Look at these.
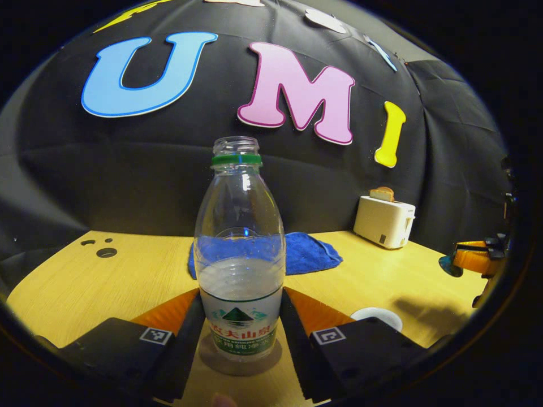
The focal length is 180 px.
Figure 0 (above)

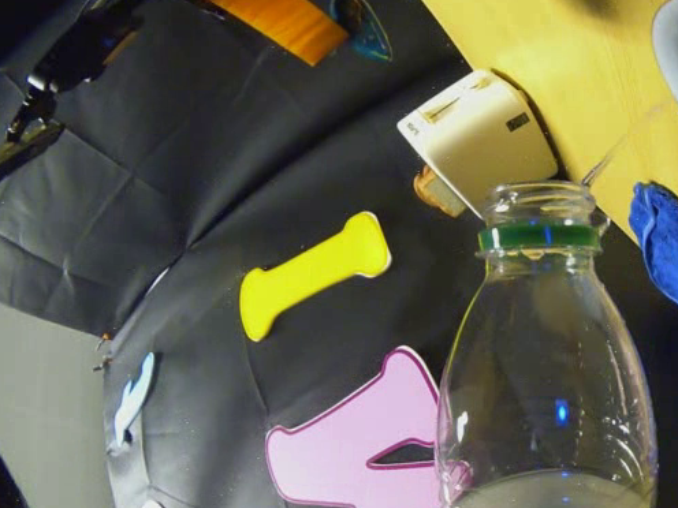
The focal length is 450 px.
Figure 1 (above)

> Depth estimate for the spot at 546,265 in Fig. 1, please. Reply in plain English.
It's about 91 mm away.
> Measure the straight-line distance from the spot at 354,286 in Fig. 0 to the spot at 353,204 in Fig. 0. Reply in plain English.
~373 mm
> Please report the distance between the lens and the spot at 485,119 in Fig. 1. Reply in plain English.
Approximately 505 mm.
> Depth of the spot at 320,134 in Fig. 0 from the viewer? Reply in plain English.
Somewhere near 442 mm.
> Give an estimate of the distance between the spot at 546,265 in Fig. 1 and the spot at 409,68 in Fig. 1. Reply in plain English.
855 mm
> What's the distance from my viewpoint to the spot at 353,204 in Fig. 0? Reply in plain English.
Estimated at 610 mm.
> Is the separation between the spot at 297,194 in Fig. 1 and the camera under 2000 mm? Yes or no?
yes
